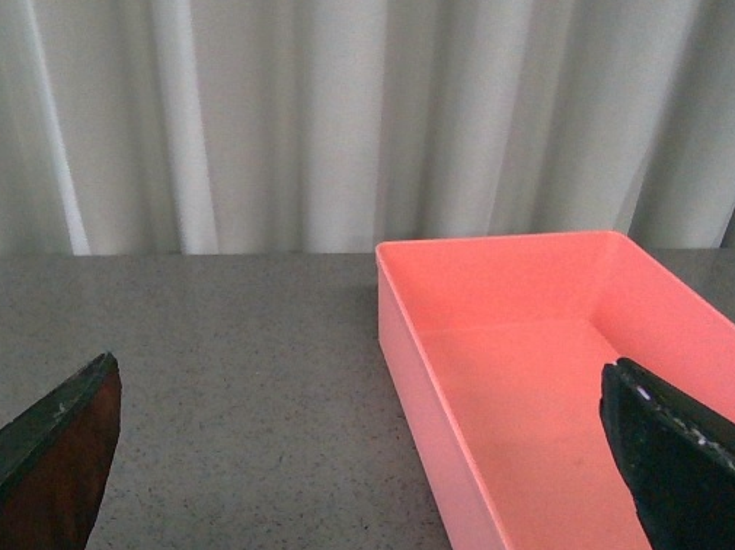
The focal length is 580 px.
The fingertips would draw level with the bin at 419,367 after a forward move of 23.5cm.
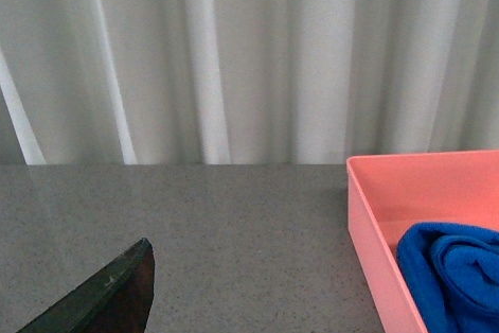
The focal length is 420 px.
The fingertips would draw level with the towel at 478,308 after a forward move of 19.0cm.
